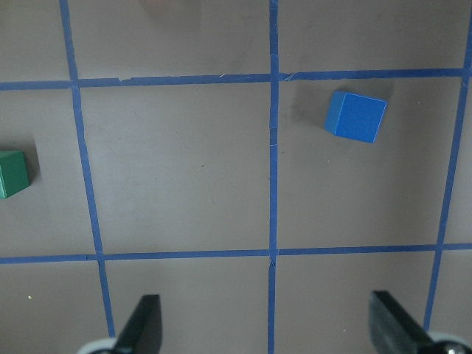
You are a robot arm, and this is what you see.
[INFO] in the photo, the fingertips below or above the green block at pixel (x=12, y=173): Below.
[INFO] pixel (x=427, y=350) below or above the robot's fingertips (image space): Below.
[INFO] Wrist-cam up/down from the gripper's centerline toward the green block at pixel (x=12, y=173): Up.
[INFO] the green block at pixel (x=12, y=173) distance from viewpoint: 42.3 centimeters.
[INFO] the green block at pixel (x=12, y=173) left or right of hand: Left.
